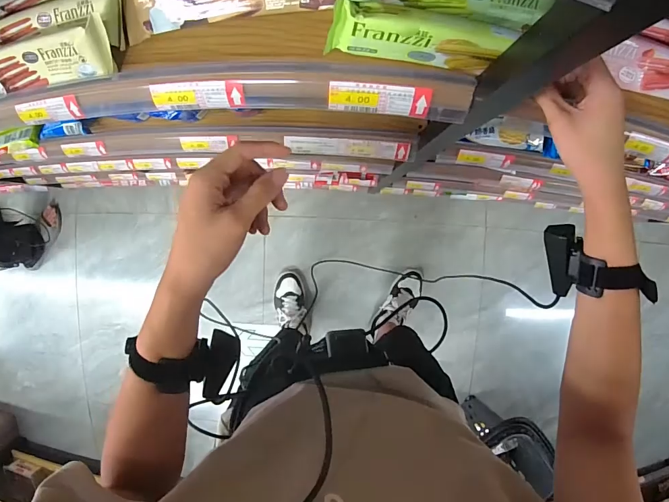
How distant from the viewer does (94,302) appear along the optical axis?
1.479 m

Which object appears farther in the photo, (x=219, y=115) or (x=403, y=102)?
(x=219, y=115)

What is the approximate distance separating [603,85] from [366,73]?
207mm

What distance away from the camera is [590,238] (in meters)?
0.320

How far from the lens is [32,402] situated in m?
1.439

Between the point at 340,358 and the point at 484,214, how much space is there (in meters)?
1.085

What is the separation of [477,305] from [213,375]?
47.84 inches

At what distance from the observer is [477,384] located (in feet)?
4.831

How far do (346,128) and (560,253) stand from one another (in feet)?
1.150

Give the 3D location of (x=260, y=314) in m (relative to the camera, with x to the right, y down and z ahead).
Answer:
(-0.259, 0.222, 1.427)

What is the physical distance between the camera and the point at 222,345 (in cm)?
39.6

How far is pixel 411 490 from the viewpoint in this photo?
0.308 meters

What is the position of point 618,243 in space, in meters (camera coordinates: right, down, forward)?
(0.245, -0.009, 0.298)

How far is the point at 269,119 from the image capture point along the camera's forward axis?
58.3 centimetres

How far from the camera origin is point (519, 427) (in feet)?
3.430

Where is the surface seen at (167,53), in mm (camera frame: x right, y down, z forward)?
(-158, -188, 339)

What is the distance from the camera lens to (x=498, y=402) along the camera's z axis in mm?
1507

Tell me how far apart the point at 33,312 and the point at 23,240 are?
0.349 m

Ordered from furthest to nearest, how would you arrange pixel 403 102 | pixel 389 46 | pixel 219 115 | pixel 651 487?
1. pixel 651 487
2. pixel 219 115
3. pixel 403 102
4. pixel 389 46

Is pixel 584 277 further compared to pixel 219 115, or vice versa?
pixel 219 115

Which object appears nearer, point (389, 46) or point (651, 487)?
point (389, 46)

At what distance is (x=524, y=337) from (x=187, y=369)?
4.748 feet

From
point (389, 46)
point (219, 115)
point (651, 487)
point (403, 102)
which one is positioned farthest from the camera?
point (651, 487)
